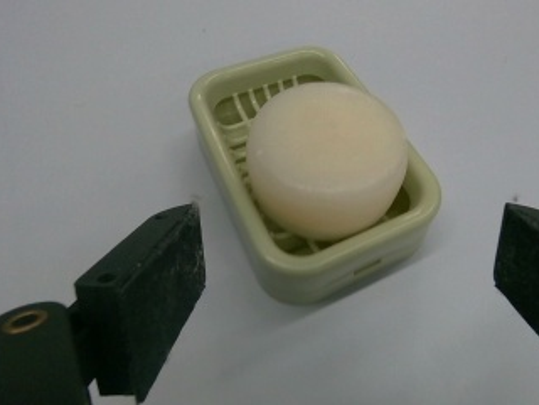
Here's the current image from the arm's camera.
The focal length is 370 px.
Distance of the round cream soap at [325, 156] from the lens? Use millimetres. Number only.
143
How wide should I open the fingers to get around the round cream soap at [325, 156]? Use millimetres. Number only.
67
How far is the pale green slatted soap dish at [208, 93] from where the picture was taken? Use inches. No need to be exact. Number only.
7
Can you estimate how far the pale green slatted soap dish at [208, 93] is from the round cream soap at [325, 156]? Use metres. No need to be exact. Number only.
0.08
